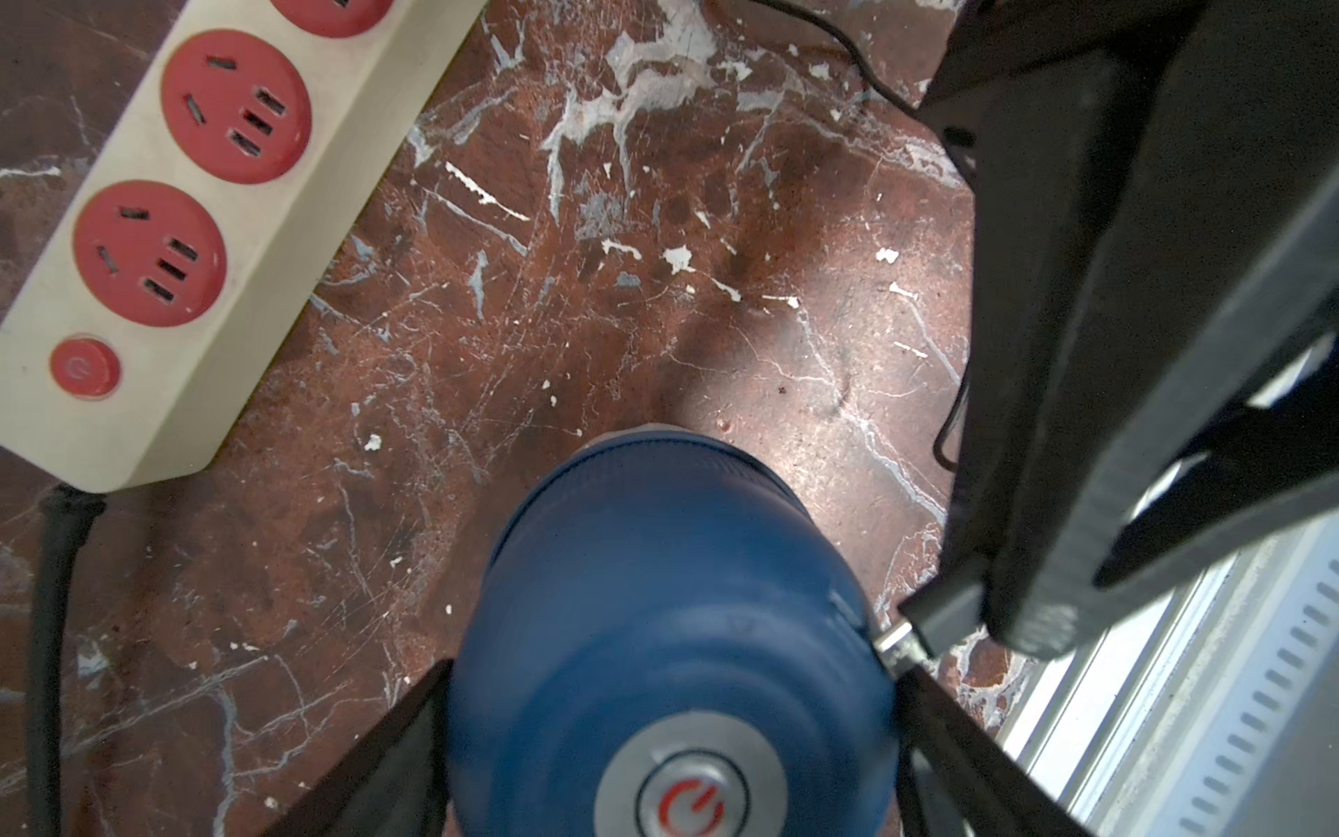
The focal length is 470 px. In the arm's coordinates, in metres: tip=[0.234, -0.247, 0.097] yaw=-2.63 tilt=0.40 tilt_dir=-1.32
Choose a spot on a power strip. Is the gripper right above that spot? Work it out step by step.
Power strip: at (123, 396)
Where the gripper would land: (666, 681)
Error right in the image ≈ -0.149 m
Error up in the image ≈ 0.054 m
Image right, in the arm's axes = (cos(yaw), sin(yaw)) = (cos(-2.63), sin(-2.63)) = (-0.872, -0.490)
Image up, in the arm's axes = (-sin(yaw), cos(yaw)) = (0.490, -0.872)
Move = error right × image right + error up × image up = -0.149 × (-0.872, -0.490) + 0.054 × (0.490, -0.872) = (0.156, 0.026) m
Target = tip + move = (0.234, -0.247) + (0.156, 0.026) = (0.390, -0.221) m
Distance to move = √(0.156² + 0.026²) = 0.158 m
Lined up (within 0.02 m)? 0.158 ≥ 0.02, so no
